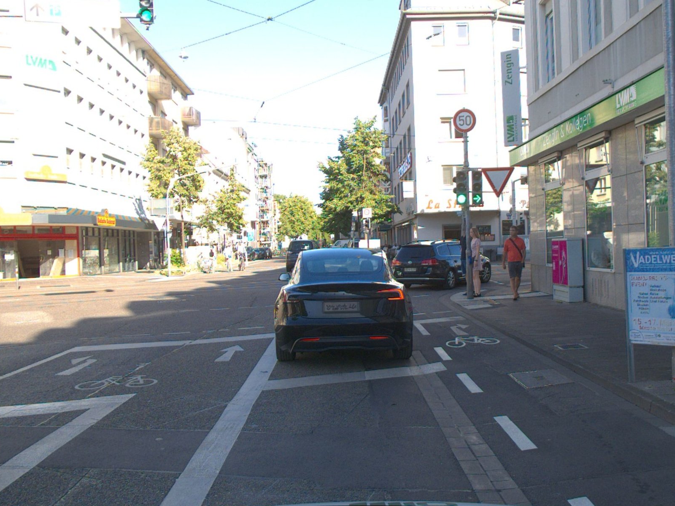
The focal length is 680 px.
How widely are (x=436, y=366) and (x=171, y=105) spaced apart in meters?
56.6

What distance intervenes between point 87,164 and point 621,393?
38.0 meters

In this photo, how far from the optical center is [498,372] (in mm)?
7937

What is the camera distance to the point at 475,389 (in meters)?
7.16

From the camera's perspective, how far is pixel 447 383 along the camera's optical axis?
7560mm

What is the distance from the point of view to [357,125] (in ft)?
161

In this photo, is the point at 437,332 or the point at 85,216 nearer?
the point at 437,332

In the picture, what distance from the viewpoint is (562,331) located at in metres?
10.3

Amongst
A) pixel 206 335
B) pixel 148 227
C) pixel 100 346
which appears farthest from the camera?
pixel 148 227

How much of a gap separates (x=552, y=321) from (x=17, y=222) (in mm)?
28406

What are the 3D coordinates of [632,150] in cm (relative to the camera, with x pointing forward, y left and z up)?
(1190, -525, 174)

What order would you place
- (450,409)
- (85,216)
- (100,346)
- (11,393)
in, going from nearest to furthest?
(450,409) → (11,393) → (100,346) → (85,216)

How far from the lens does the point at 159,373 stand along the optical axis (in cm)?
860

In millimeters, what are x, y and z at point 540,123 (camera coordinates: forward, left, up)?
(17465, -5269, 3196)

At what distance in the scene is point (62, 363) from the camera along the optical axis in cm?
938

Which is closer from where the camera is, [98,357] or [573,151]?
[98,357]

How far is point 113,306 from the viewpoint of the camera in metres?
18.4

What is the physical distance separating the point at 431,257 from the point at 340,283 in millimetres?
12189

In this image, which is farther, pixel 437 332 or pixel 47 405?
pixel 437 332

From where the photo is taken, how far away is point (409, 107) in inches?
1938

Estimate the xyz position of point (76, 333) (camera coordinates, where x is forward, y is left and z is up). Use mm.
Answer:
(12998, 4880, -1432)

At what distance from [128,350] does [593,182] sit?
12.0 m

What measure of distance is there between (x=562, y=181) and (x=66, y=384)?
11.7 metres
